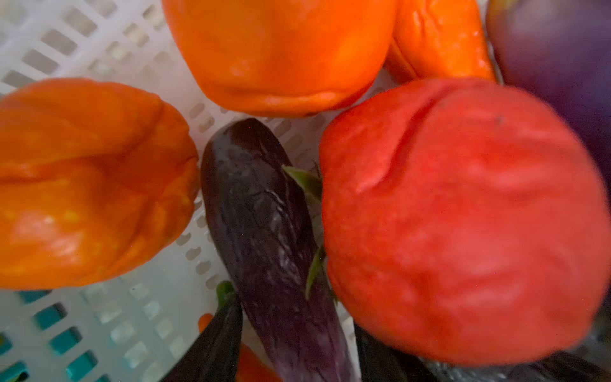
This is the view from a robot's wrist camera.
gripper to the eggplant at (257, 218): go left or go right?
Should be left.

Where is the toy vegetable at (98, 154) left-right relative to the gripper fingers, and how far?
It's 5.7 cm left.

What's the along-axis gap between the gripper tips and the white basket at (122, 43)?
Close to 4.4 cm.

Where do I need to move, side to side and up and down, to be pointing at the white basket at (122, 43)?
Just 7.2 cm left and 9.6 cm up.

please estimate depth for the toy vegetable at (98, 154)
About 6.3 cm.

What's the z-distance of the eggplant at (257, 218) from the camera?
Depth: 7.3 cm.

